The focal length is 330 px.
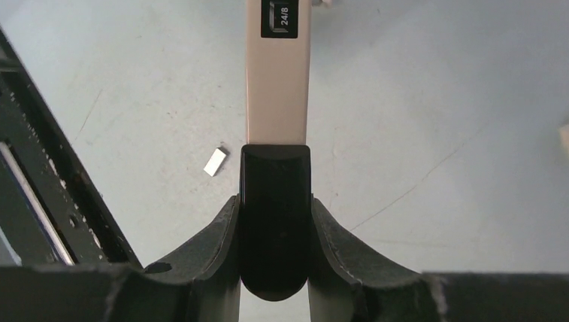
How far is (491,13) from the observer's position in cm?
24.7

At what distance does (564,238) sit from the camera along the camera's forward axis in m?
0.25

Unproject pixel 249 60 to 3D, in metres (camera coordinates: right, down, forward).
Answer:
(-0.012, -0.035, 0.115)

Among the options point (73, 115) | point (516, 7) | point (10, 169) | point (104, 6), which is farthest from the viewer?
point (10, 169)

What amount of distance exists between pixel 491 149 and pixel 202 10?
0.28 m

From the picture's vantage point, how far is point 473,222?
0.861 ft

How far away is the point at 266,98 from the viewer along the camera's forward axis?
0.382 ft

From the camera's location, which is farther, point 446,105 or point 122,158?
point 122,158

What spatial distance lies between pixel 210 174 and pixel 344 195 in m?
0.13

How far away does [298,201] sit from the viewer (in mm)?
120

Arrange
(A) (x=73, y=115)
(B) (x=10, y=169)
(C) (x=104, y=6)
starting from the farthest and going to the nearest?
(B) (x=10, y=169) > (A) (x=73, y=115) > (C) (x=104, y=6)

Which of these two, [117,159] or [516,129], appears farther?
[117,159]

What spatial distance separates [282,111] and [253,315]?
0.881 ft

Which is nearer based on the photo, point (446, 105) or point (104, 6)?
point (446, 105)

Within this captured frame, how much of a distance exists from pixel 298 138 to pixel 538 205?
23.6cm

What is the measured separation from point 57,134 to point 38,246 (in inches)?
5.37

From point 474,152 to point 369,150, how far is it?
0.08 metres

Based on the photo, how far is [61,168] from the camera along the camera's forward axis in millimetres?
374

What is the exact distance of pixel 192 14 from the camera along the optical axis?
310 millimetres

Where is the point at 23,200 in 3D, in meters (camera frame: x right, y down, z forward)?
(-0.314, 0.047, 0.380)

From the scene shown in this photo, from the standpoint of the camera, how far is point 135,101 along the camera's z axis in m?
0.34

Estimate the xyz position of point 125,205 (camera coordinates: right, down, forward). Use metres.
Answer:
(-0.174, 0.049, 0.350)

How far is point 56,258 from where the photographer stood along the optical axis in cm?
37.4
